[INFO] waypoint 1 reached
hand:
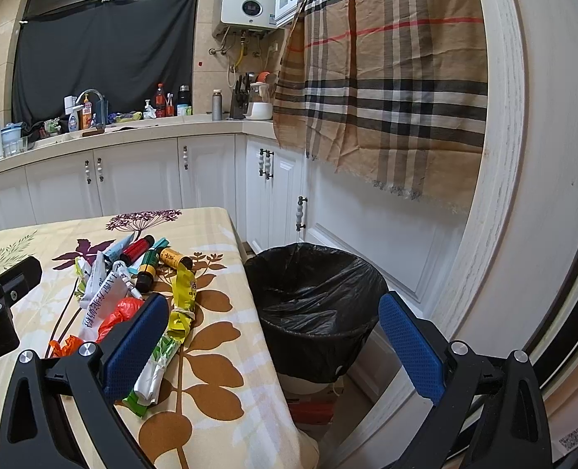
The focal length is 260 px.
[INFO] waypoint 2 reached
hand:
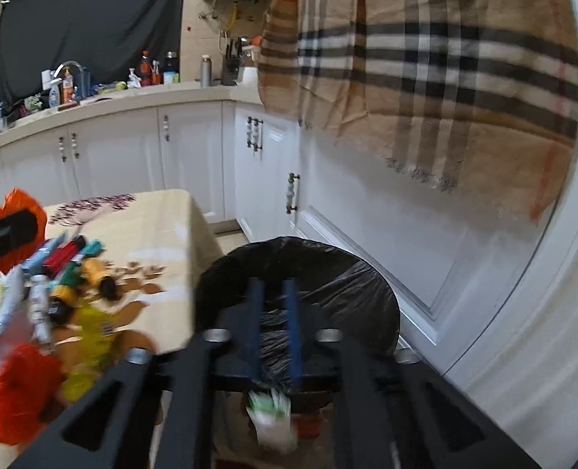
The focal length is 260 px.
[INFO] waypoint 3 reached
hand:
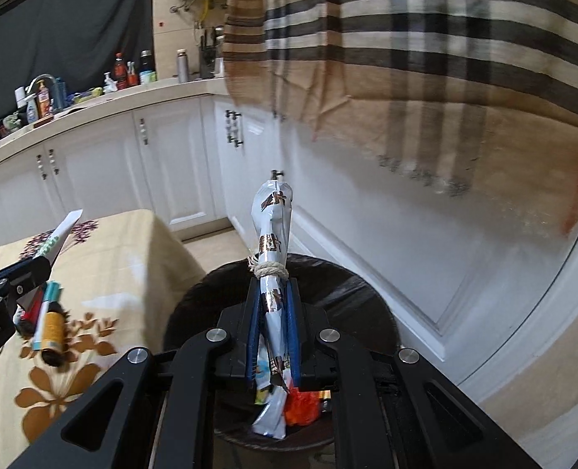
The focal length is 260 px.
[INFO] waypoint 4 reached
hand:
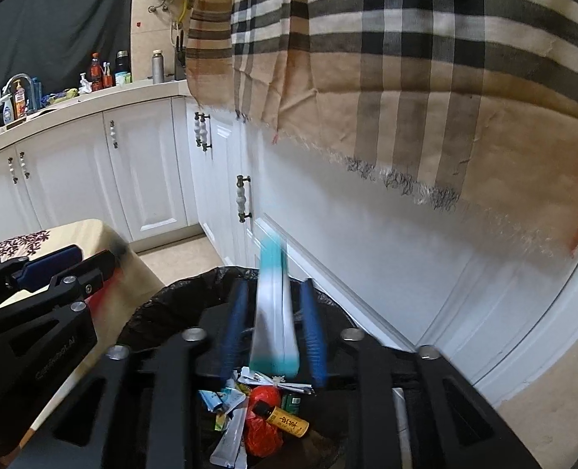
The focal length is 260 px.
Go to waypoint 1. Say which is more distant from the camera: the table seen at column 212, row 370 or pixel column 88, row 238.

pixel column 88, row 238

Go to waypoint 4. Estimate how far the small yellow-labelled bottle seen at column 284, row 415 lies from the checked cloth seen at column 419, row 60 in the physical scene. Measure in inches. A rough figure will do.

14

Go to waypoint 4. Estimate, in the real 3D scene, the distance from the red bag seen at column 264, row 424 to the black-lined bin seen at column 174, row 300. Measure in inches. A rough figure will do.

8

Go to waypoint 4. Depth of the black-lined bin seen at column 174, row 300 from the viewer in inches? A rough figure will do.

12

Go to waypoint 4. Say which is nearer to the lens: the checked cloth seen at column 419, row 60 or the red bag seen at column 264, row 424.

checked cloth

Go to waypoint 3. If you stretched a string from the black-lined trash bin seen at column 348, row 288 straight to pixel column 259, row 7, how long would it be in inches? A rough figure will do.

21

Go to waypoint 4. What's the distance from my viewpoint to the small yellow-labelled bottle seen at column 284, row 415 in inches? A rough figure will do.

10

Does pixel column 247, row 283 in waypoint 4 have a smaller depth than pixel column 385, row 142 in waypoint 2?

Yes

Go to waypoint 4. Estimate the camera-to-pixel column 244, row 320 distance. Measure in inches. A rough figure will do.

4

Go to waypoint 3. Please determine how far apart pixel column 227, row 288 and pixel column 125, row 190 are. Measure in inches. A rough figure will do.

36

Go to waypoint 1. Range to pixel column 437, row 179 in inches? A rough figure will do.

14

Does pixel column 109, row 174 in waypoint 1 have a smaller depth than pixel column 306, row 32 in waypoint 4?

No

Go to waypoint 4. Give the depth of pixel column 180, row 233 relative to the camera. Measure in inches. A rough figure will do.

48

